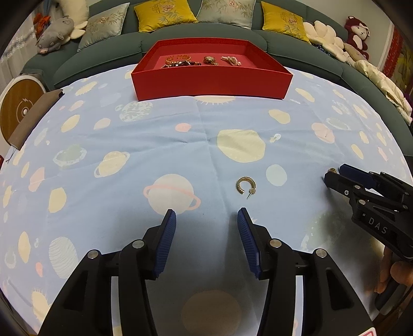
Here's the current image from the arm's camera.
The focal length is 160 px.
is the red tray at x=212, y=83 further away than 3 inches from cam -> Yes
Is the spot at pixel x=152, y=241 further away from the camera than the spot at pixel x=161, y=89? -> No
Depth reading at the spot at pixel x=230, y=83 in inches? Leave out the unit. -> 8.0
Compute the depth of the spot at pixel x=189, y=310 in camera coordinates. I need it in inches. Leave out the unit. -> 3.5
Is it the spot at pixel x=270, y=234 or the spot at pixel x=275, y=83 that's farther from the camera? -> spot at pixel x=275, y=83
